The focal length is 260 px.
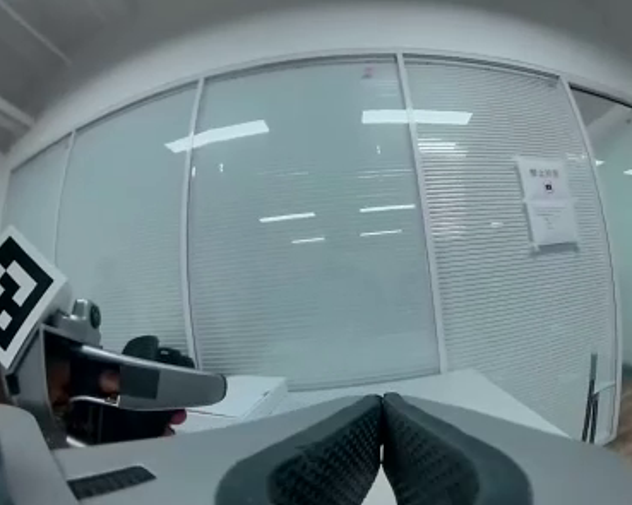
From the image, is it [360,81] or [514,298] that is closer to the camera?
[514,298]

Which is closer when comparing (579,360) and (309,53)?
(579,360)

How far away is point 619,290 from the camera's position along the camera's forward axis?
0.831 m

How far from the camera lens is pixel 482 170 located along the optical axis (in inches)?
42.00

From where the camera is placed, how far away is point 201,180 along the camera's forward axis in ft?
4.220

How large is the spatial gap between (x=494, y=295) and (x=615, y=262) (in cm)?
89.5

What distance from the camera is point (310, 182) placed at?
118.5 cm

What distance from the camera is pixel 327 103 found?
123.7cm

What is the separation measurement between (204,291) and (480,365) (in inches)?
51.80

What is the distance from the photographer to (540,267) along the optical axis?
0.957m

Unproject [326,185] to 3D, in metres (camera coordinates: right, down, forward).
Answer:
(0.041, -0.303, 1.171)

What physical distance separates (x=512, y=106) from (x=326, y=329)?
1570 mm

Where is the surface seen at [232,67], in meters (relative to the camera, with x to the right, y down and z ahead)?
(-0.529, -1.060, 1.359)

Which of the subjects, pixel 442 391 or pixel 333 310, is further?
pixel 333 310

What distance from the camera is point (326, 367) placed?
1.062 metres

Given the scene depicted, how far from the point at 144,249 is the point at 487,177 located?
1.770 meters

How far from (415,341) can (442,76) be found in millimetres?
1423

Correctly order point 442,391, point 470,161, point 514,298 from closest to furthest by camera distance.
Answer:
1. point 442,391
2. point 514,298
3. point 470,161

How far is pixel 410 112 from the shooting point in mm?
1158

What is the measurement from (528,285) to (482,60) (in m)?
1.338

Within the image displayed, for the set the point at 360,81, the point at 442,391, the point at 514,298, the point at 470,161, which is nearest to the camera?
the point at 442,391

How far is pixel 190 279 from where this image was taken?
4.018ft

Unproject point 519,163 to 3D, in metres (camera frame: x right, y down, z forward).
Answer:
(1.018, -0.483, 1.031)
